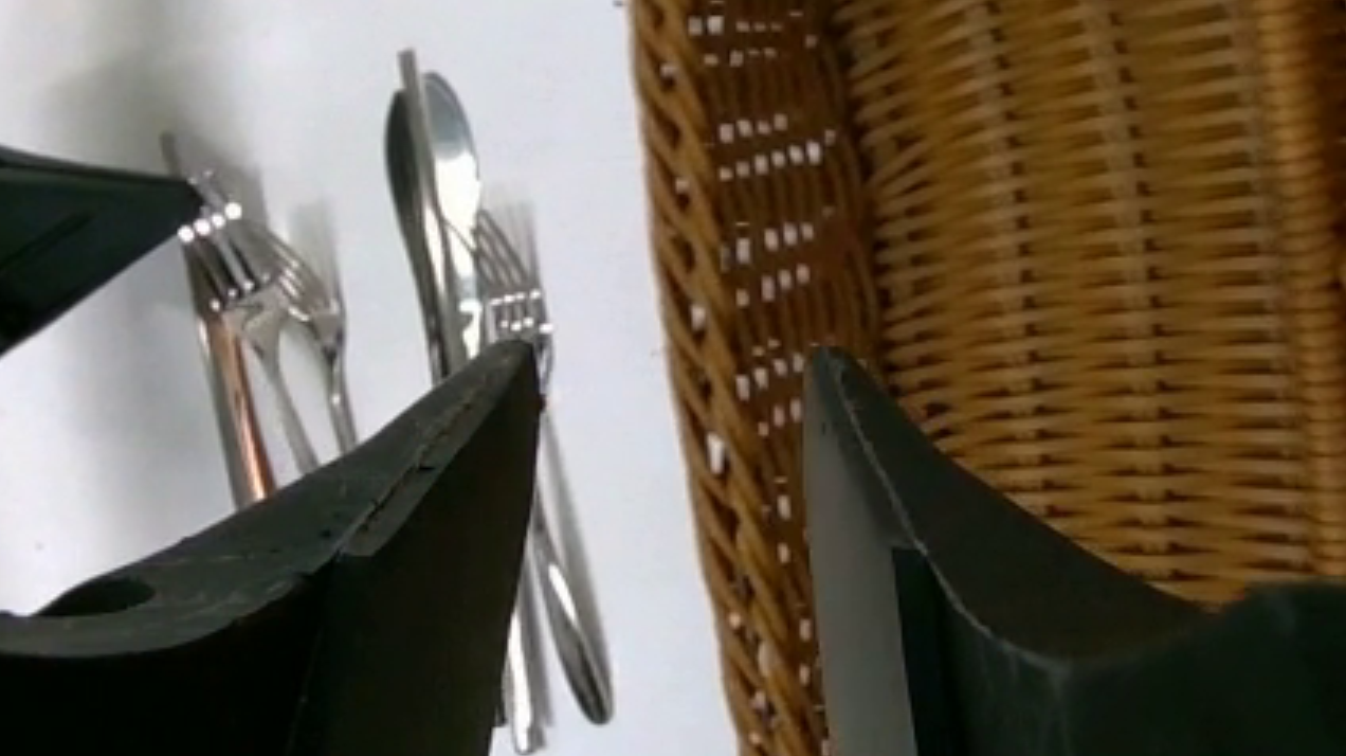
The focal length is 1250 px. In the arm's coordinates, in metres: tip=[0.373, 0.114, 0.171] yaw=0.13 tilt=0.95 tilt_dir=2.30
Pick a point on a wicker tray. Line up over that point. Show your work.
Wicker tray: pixel (1226, 189)
Where the gripper would land: (1122, 227)
Gap right in the image ~ 0.020 m
Gap up in the image ~ 0.009 m
Image right, in the arm's axes = (cos(yaw), sin(yaw)) = (cos(0.13), sin(0.13)) = (0.992, 0.130)
Image up, in the arm's axes = (-sin(yaw), cos(yaw)) = (-0.130, 0.992)
Move = gap right * image right + gap up * image up = 0.020 * (0.992, 0.130) + 0.009 * (-0.130, 0.992) = (0.019, 0.012) m
Goal = tip + move = (0.373, 0.114) + (0.019, 0.012) = (0.392, 0.126) m
Length of the move = sqrt(0.019**2 + 0.012**2) = 0.022 m
Lined up to begin with (within 0.02 m)? 0.022 >= 0.02, so no
